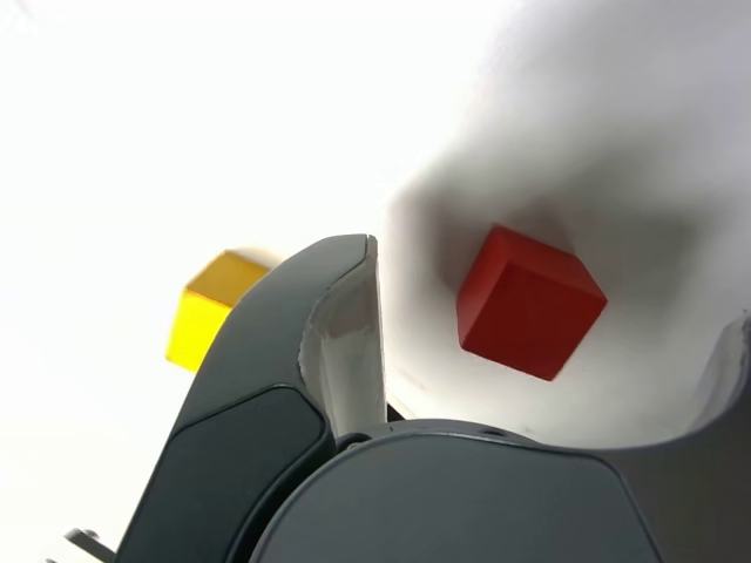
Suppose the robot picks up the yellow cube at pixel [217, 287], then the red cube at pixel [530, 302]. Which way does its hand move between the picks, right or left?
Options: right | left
right
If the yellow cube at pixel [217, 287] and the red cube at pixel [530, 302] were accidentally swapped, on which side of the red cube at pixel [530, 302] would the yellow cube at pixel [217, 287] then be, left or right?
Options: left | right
right
